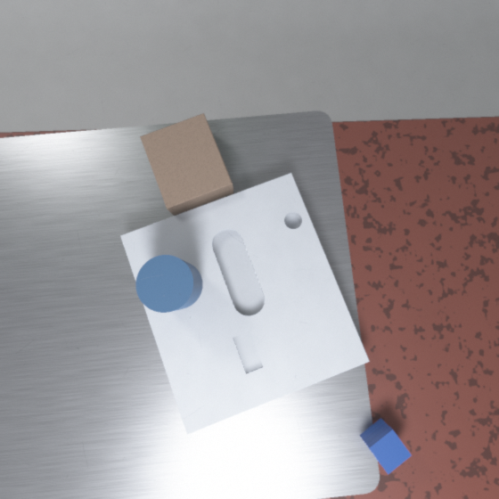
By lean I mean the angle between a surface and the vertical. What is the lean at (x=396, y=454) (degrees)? 90 degrees
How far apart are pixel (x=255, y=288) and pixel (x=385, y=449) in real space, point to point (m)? 0.179 m
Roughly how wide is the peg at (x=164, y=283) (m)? 0.045 m
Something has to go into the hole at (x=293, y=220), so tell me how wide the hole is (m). 0.017 m
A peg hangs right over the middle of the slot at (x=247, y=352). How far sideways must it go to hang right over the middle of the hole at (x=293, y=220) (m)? 0.130 m
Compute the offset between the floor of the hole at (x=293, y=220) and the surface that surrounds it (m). 0.011 m
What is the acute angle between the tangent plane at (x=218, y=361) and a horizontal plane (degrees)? 0 degrees
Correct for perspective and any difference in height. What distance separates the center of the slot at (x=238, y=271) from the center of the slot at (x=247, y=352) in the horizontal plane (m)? 0.074 m
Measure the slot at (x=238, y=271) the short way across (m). 0.030 m
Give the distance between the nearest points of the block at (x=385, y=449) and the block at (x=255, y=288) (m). 0.058 m
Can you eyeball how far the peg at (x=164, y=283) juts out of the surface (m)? 0.052 m
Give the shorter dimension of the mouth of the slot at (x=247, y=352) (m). 0.017 m
